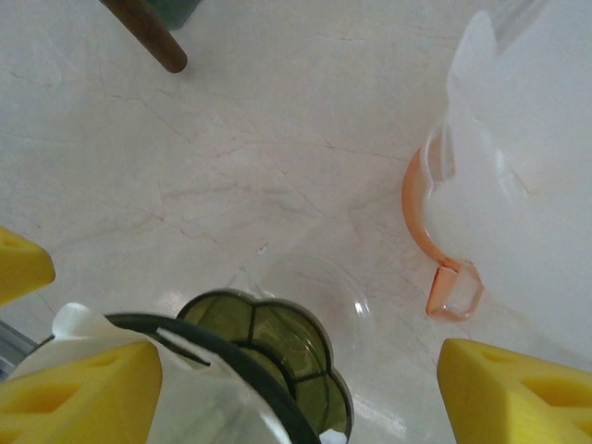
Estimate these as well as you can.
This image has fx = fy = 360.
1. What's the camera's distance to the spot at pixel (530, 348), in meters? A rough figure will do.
0.24 m
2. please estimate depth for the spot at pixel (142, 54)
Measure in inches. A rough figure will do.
12 in
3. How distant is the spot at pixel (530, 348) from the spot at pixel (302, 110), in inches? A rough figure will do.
9 in
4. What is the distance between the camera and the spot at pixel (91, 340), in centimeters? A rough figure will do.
8 cm
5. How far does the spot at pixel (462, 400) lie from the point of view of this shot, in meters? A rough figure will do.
0.08 m
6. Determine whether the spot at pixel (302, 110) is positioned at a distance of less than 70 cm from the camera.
yes
